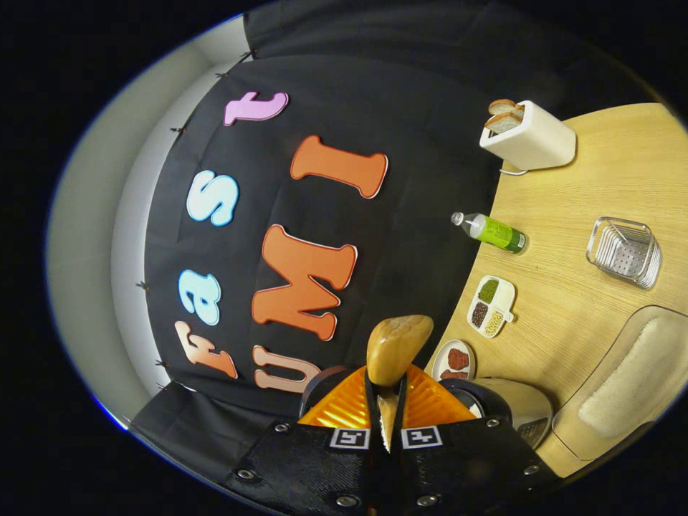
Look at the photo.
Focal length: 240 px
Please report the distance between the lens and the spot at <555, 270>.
31.7 centimeters
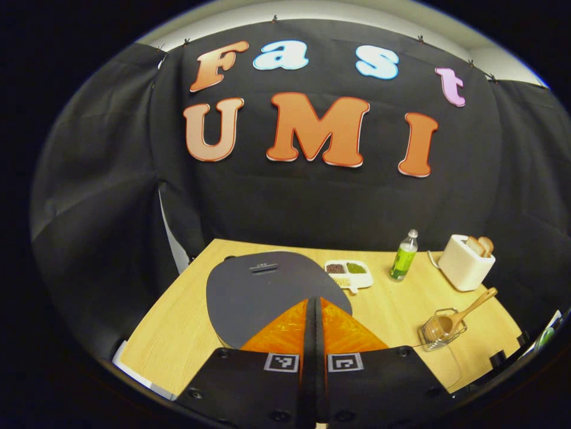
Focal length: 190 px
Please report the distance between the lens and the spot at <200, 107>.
67.7 centimeters
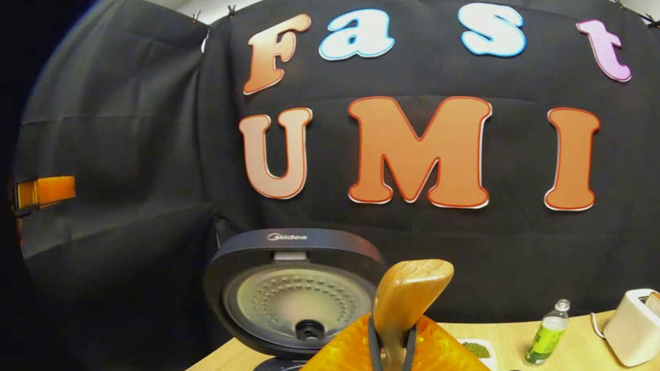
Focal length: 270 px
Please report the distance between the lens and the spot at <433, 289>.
9.9 centimeters
